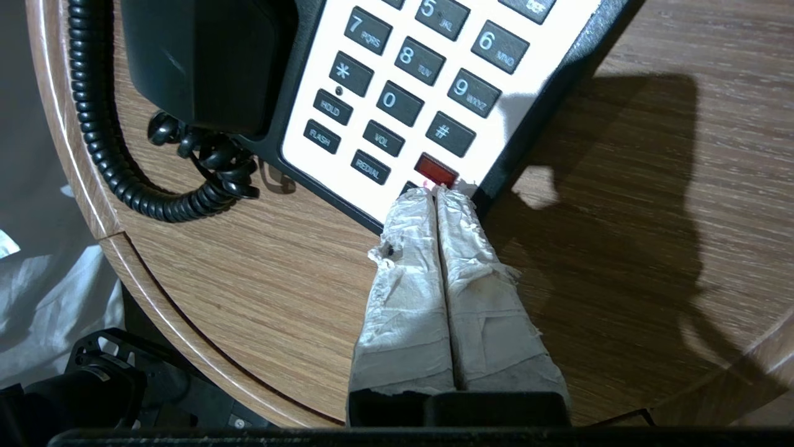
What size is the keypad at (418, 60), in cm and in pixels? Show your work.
Actual size ~ 1.3 cm
Edge pixels: (400, 50), (438, 72)
Apparent size = sqrt((438 - 400)**2 + (72 - 50)**2) = 44 px
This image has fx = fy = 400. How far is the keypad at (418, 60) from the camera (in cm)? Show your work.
Distance = focal length * actual size / apparent size = 400 * 1.3 / 44 = 11.8 cm
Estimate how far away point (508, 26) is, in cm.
10.5
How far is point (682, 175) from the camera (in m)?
0.138
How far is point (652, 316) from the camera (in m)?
0.155
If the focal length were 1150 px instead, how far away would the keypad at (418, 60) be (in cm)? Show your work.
Distance = focal length * actual size / apparent size = 1150 * 1.3 / 44 = 34.0 cm
